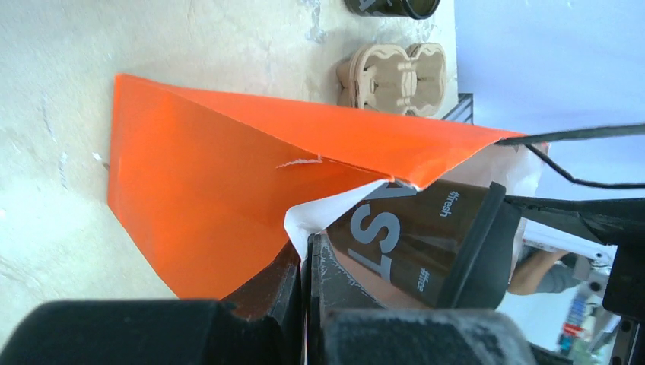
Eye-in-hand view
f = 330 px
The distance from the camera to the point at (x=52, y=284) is 0.268 m.
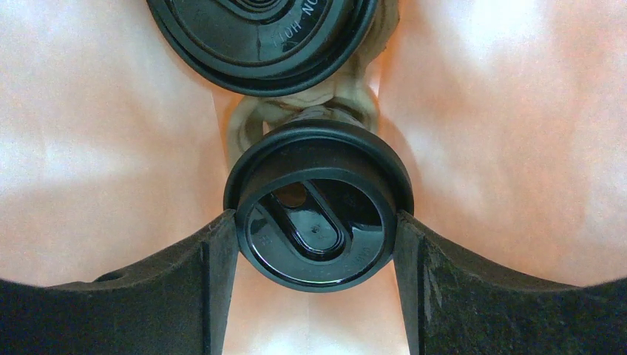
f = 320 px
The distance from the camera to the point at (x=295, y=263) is 0.150 m.
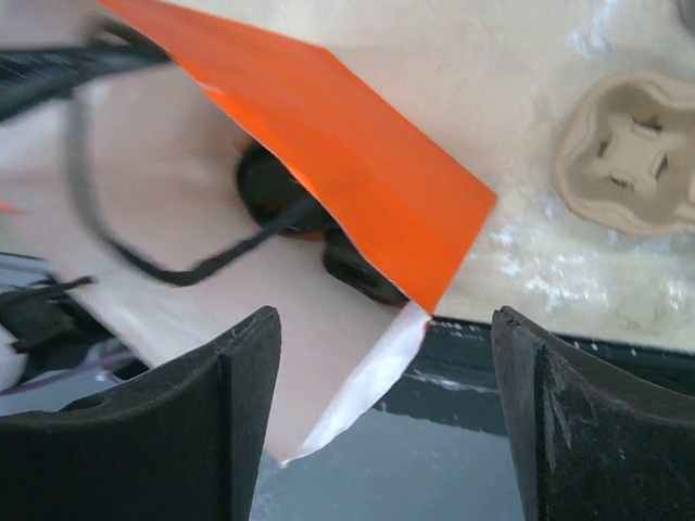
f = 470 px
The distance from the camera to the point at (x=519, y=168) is 0.395 m.
